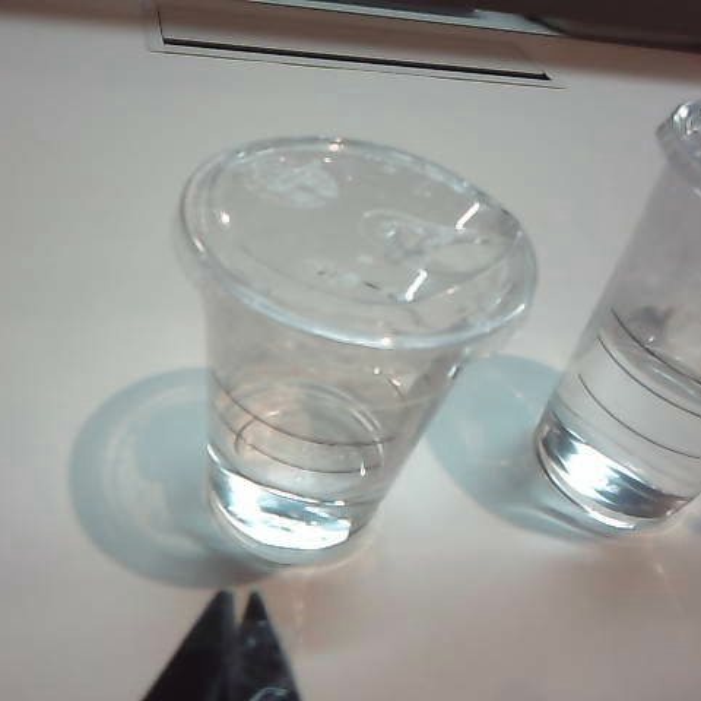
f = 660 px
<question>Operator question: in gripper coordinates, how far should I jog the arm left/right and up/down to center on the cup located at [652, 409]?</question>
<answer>right 129 millimeters and down 50 millimeters</answer>
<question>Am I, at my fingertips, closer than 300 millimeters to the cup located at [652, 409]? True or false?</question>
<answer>true</answer>
